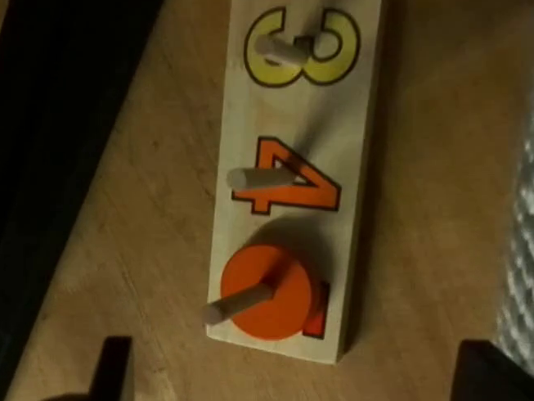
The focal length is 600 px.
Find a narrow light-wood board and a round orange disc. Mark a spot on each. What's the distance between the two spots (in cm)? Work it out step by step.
Narrow light-wood board: at (250, 118), depth ≈ 21.9 cm
Round orange disc: at (267, 304), depth ≈ 21.9 cm
Gap in the image plane ≈ 6.8 cm
Depth gap = 21.9 − 21.9 = 0.0 cm
Total distance = √(gap in the image plane² + depth gap²) = √(6.8² + 0.0²) = 6.8 cm
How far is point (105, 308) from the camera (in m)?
0.282
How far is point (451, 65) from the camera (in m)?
0.194
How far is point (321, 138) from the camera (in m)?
0.207
